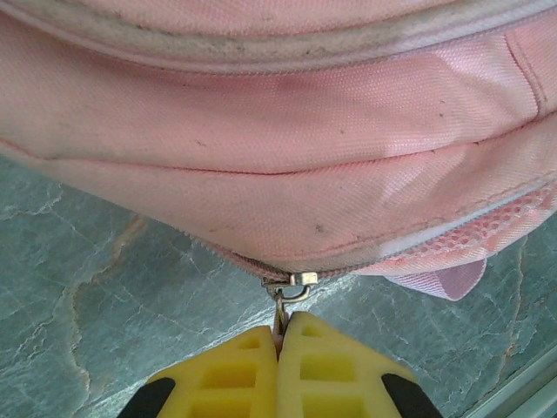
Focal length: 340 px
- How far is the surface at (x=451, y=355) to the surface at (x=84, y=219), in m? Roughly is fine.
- 0.20 meters.
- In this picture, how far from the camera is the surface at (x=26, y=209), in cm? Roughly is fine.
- 13 centimeters.
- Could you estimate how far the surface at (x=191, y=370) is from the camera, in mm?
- 66 millimeters.
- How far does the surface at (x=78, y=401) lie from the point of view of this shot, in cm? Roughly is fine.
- 14 centimeters.
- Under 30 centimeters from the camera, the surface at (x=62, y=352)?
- Yes.
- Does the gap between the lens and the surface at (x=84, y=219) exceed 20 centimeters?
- No.
